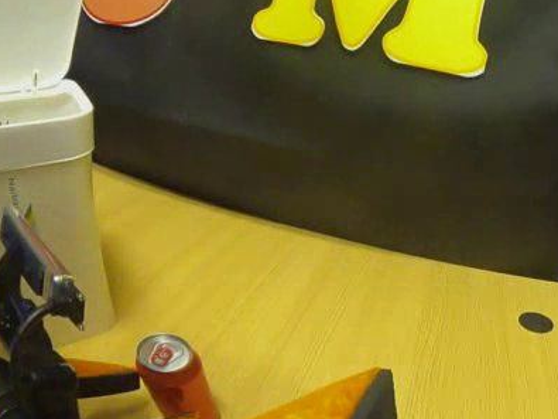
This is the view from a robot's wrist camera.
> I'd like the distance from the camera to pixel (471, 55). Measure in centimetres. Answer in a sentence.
I'd say 54.9 cm.
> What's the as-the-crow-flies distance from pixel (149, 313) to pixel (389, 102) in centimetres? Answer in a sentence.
I'd say 48.9 cm.
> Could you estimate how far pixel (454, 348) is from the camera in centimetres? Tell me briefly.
Approximately 55.5 cm.
